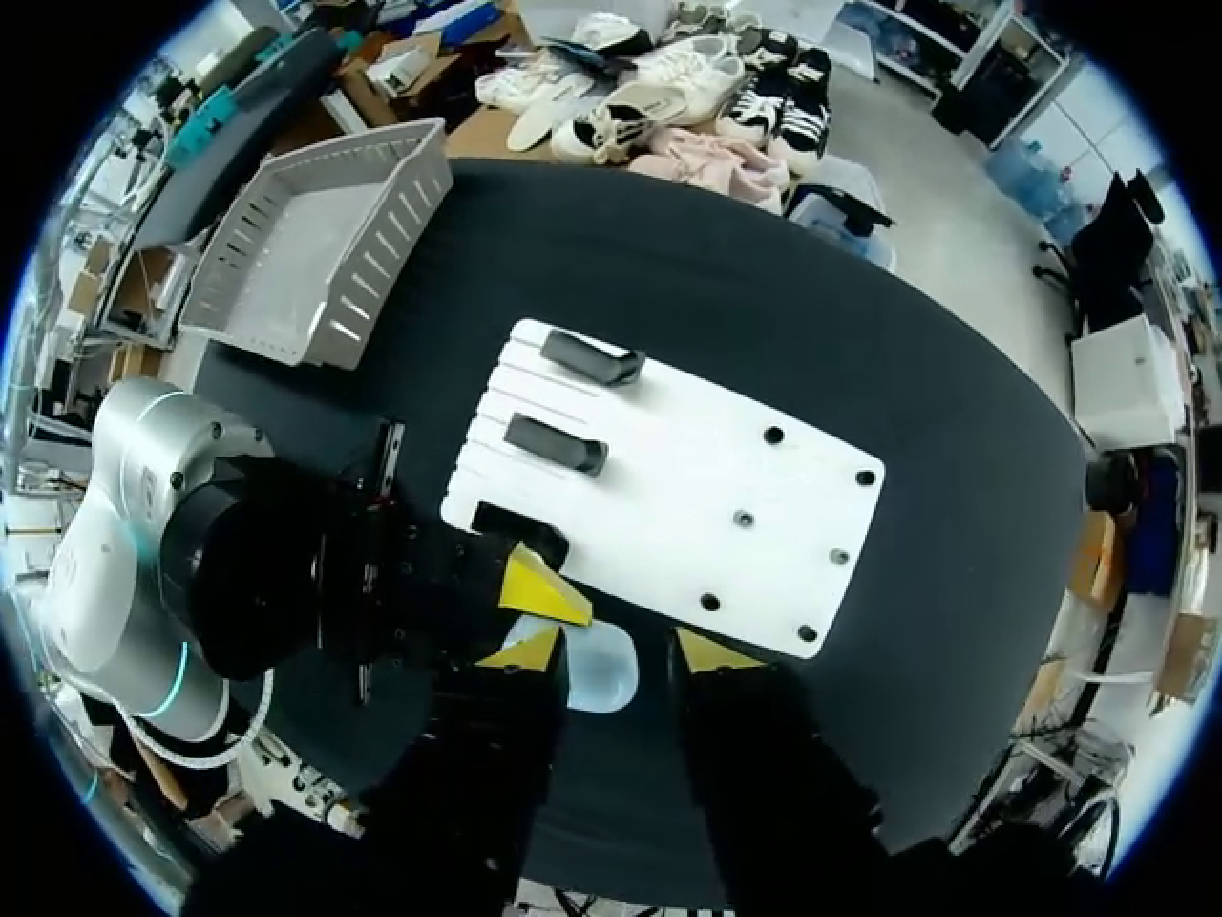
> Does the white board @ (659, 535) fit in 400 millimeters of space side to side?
yep
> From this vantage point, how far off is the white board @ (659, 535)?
About 265 millimeters from the camera.
